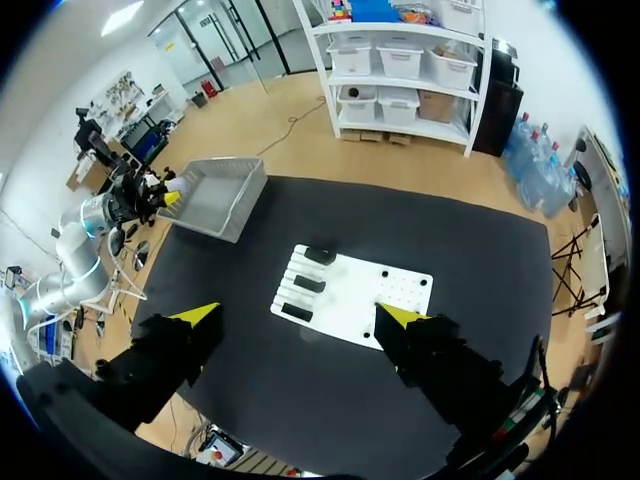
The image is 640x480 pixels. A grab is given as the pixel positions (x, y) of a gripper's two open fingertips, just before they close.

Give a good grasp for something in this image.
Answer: [[308, 296], [316, 277]]

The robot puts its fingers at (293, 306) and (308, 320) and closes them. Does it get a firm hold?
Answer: No

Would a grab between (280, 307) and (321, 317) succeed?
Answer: Yes

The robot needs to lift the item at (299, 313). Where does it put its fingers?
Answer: [[296, 323], [304, 303]]

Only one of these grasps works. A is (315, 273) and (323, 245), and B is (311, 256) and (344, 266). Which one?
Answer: A

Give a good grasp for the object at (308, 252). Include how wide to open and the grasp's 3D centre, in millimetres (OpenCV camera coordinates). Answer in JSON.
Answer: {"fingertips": [[308, 269], [333, 249]], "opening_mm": 66, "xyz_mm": [30, 54, 428]}

